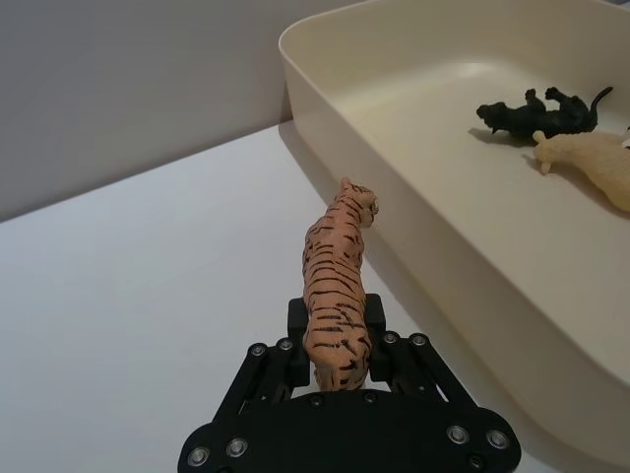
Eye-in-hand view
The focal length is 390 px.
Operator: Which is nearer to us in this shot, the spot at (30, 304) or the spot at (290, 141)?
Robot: The spot at (30, 304)
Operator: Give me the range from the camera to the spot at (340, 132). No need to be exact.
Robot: 23 cm
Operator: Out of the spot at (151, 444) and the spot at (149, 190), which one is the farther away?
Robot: The spot at (149, 190)
